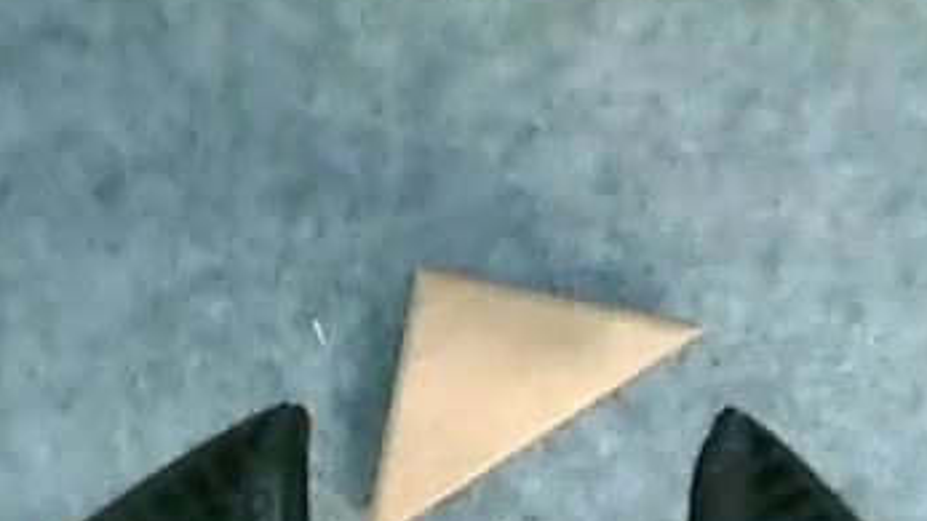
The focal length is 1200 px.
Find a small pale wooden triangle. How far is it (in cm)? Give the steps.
Position in the image: (500, 362)
Edges: (429, 270), (536, 439)
Apparent span = √((536 − 429)² + (439 − 270)²) = 200 px
Real span ≈ 2.4 cm
Depth = focal length × real span ÷ apparent span = 1200 × 2.4 ÷ 200 = 14.4 cm
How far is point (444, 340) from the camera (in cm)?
14.3
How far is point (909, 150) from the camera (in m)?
0.148
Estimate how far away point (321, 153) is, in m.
0.151
